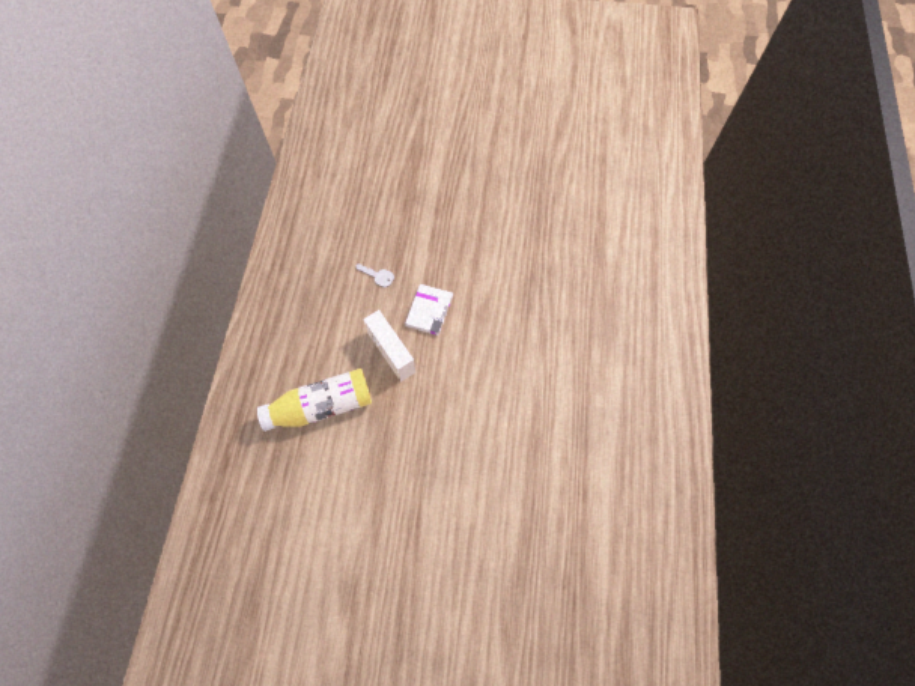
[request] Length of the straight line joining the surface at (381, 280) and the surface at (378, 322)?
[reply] 9 centimeters
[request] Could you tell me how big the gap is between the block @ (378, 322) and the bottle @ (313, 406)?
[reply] 3 centimeters
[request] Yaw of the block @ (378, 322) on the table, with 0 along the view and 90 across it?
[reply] 34 deg
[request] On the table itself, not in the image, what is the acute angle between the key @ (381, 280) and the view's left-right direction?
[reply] 27 deg
